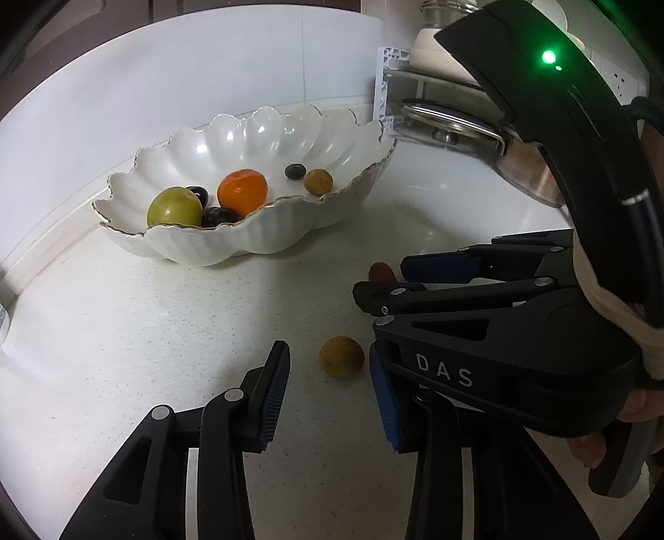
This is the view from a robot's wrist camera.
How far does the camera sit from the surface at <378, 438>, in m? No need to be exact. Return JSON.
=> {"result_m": 0.11}
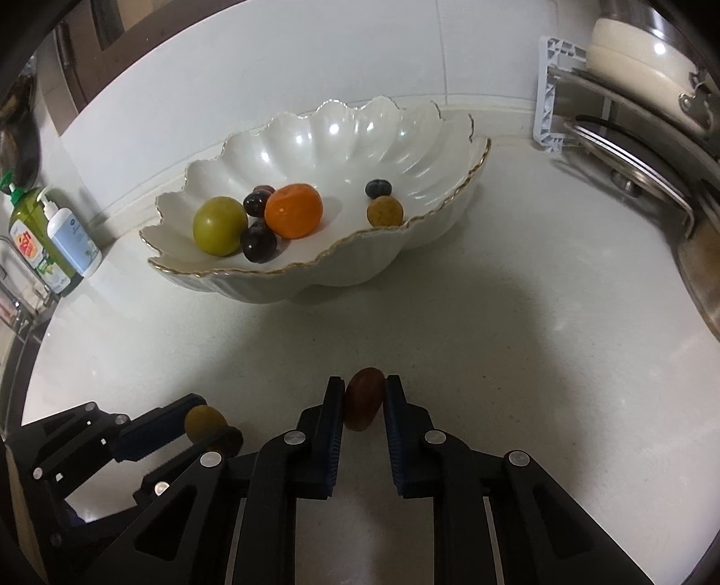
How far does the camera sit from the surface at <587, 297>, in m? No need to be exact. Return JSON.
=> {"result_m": 0.15}
